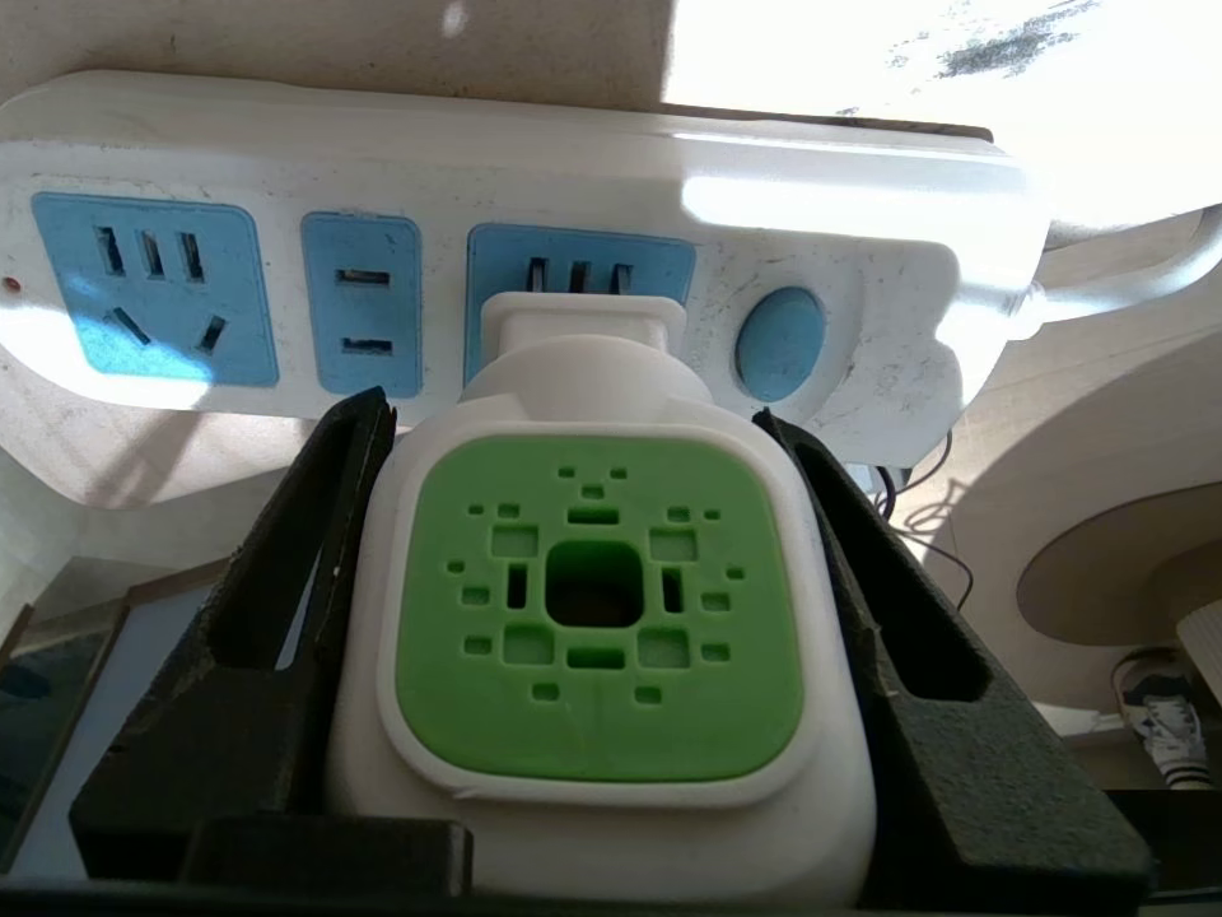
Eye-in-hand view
Q: Counting sideways only, which of the round button at pixel x=777, y=348 or the power strip sits farther from the left side of the frame?
A: the round button
Q: To line the round button at pixel x=777, y=348 up vertically with the power strip in the picture, must the round button at pixel x=777, y=348 slide to the right?
A: no
